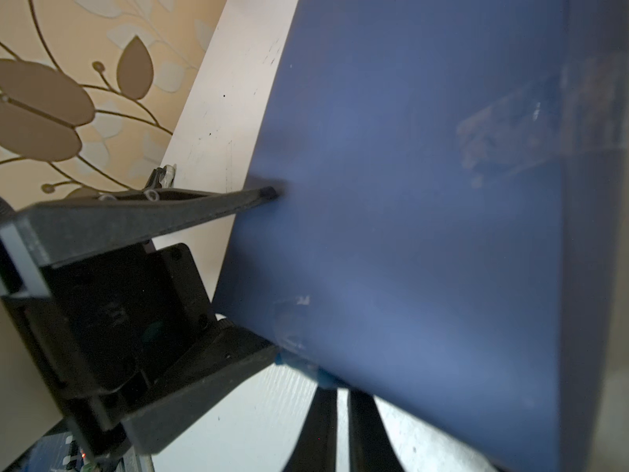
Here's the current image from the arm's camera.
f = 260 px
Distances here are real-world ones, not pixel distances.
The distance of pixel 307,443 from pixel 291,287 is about 4.4 centimetres.
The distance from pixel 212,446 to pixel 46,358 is 16.3 centimetres.
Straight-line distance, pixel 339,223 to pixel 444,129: 4.0 centimetres.
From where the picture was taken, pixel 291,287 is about 9.8 centimetres away.
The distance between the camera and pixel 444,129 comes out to 6.9 centimetres.
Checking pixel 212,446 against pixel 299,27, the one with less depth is pixel 299,27.
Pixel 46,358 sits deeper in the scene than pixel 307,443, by 4.6 centimetres.
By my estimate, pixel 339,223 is 8.9 centimetres from the camera.
